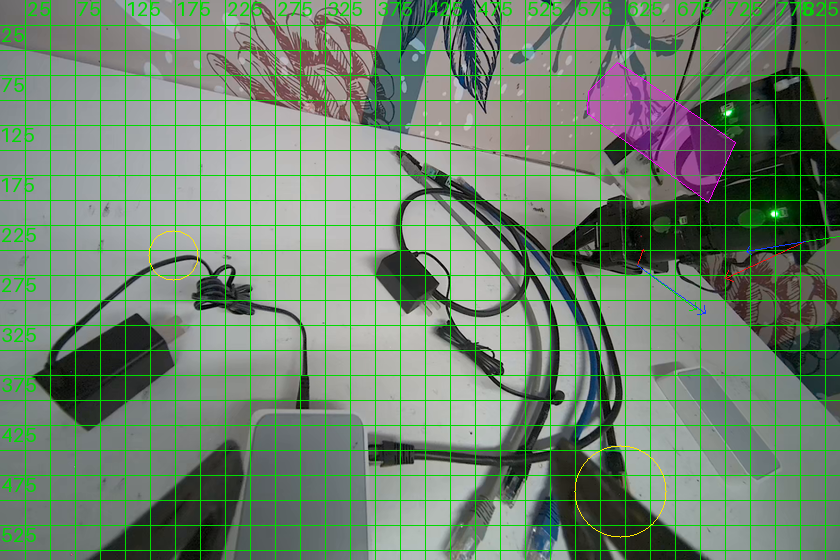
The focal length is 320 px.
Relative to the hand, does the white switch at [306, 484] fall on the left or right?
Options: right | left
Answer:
left
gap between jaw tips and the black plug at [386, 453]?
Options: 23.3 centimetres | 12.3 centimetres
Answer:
12.3 centimetres
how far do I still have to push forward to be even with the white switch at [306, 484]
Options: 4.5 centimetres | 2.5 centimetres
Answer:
4.5 centimetres
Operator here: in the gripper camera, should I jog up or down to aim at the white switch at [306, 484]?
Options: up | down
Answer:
down
